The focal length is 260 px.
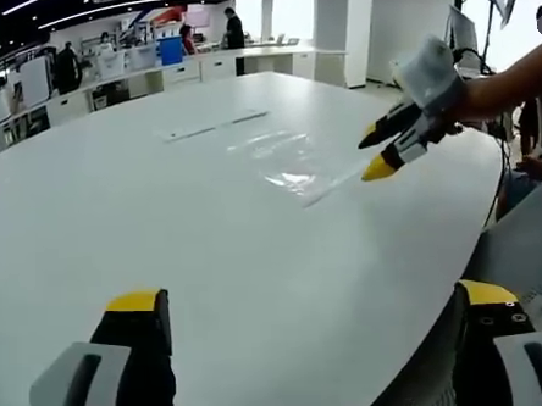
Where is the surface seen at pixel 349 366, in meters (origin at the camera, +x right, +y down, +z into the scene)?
(0.057, 0.136, 0.174)

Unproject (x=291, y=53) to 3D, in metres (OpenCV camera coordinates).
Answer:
(0.212, -1.906, 2.905)

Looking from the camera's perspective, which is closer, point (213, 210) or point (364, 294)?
point (364, 294)

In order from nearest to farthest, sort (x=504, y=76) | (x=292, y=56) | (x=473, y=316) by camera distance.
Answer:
(x=473, y=316) → (x=504, y=76) → (x=292, y=56)

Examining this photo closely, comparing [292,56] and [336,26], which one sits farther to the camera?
[336,26]

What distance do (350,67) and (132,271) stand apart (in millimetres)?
4630

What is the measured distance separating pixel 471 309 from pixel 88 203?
491mm

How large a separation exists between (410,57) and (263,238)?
27.1 centimetres

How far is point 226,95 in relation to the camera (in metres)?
0.882

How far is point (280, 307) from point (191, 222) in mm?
168

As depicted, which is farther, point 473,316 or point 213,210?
point 213,210

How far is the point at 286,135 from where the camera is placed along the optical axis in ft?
1.799

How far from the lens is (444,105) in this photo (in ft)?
0.761

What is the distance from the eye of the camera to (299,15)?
4.678 metres

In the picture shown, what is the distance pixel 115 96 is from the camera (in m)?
3.819

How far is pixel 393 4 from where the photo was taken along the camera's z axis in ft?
11.336

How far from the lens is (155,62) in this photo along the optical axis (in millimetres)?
2117

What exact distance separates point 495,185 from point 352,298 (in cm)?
37.8

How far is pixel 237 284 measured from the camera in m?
0.253

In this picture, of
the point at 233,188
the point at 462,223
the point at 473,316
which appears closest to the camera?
the point at 473,316

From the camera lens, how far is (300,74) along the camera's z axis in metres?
3.218

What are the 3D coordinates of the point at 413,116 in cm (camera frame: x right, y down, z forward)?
(19.6, -11.7, 30.4)

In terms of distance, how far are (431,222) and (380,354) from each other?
0.203 meters
